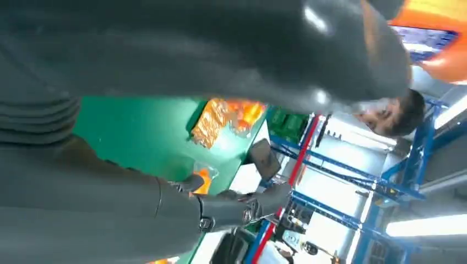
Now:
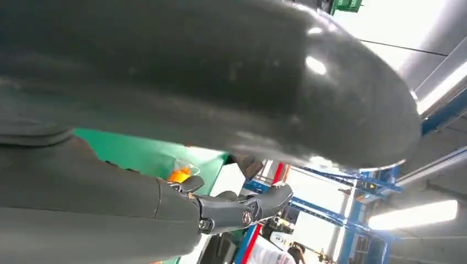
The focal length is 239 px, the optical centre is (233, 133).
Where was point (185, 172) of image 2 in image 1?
[204, 174]
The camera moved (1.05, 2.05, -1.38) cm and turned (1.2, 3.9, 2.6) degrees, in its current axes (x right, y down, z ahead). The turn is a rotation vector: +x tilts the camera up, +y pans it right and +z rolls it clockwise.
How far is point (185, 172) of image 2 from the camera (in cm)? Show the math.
Same point in image 1: (204, 174)
Lens distortion: small
With the camera's turn undone = (204, 174) rotated by (-1.2, -3.9, -2.6) degrees = (189, 181)
Shift in y = 181 − 172 = 9 px, too small to triangulate
Depth ≈ 56.8 cm
